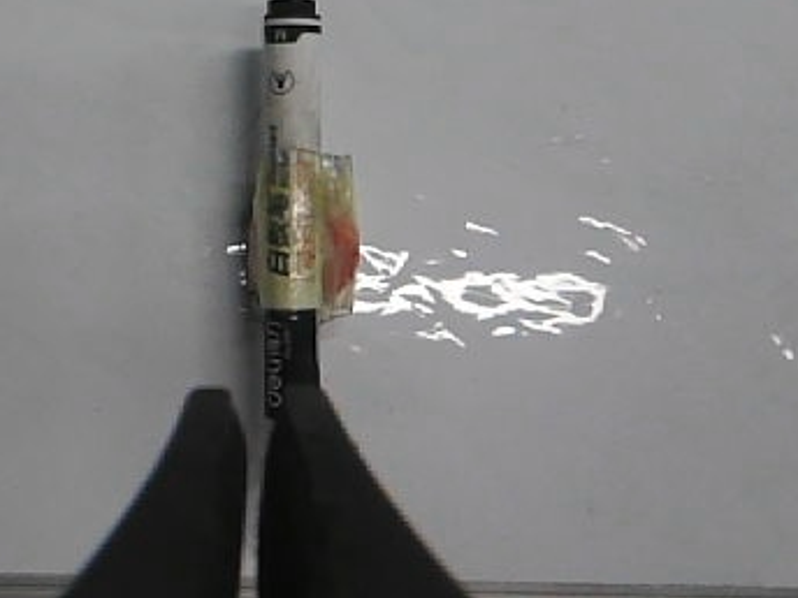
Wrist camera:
- What's the fingertip-to-target distance if the target is the marker? Tell me briefly.
- 17.1 cm from the fingertips.
